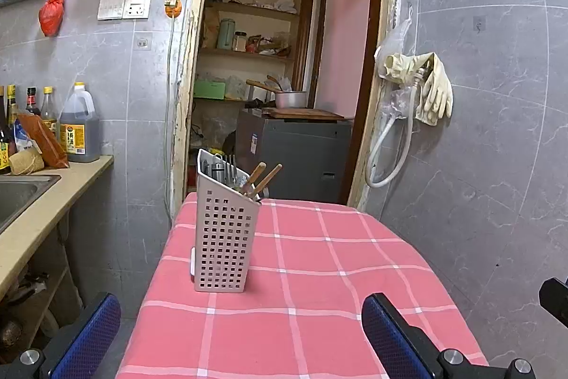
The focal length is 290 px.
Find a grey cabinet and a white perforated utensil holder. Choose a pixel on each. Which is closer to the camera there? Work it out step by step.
Grey cabinet: pixel (294, 152), depth ≈ 139.7 cm
White perforated utensil holder: pixel (223, 237), depth ≈ 35.5 cm
Depths: 35.5 < 139.7
Closer: white perforated utensil holder
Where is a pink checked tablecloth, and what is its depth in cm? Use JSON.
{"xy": [294, 356], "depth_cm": 28.9}
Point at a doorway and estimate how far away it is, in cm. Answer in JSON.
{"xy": [290, 71], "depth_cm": 209.5}
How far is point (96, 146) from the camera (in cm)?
83.0
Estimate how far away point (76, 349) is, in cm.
7.1
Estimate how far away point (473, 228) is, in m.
0.663
